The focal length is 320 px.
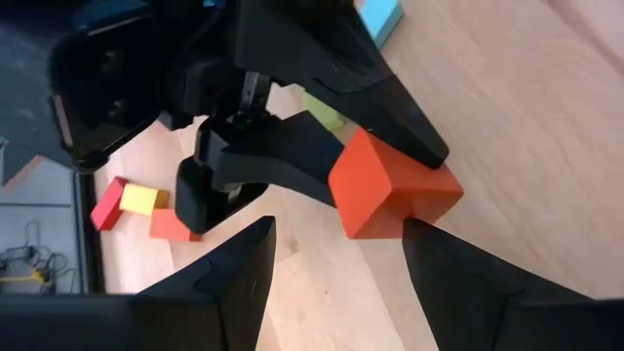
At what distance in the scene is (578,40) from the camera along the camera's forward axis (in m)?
0.192

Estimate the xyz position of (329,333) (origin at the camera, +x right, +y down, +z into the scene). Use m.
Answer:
(0.011, 0.113, 0.228)

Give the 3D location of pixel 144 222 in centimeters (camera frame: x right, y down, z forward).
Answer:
(-19.0, 5.0, 35.2)

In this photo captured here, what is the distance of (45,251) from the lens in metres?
2.051

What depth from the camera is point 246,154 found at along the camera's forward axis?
0.433ft

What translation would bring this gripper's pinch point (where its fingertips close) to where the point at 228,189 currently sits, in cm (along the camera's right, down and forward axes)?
(-5.0, -1.4, 3.8)

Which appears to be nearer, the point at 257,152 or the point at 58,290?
the point at 257,152

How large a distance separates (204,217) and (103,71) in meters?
0.085

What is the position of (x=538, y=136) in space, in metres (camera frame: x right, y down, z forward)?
(0.137, -0.025, 0.192)

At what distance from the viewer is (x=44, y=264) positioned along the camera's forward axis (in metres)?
2.019

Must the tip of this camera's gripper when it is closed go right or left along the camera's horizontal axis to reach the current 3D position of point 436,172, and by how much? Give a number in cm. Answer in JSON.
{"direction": "right", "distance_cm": 3.0}

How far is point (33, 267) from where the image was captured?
2.055 m

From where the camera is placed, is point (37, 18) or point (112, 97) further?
point (112, 97)

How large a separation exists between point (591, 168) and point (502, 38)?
0.101 m

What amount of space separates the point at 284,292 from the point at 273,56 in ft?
0.653

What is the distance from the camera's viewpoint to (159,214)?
1.048ft

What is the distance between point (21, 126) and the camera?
99mm

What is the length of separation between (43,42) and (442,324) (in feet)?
0.418

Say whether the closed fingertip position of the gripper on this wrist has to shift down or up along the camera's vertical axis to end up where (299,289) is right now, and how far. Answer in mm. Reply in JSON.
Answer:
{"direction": "down", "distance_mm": 67}

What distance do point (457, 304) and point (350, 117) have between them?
63mm

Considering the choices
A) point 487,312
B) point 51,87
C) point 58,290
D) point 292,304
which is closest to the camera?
point 487,312

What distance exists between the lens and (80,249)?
370mm

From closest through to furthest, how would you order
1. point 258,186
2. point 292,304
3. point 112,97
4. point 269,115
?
point 112,97 < point 269,115 < point 258,186 < point 292,304

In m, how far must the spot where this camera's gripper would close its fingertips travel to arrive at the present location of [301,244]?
0.149

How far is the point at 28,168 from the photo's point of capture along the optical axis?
2418mm

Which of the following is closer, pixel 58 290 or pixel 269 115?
pixel 269 115

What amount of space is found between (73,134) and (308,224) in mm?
178
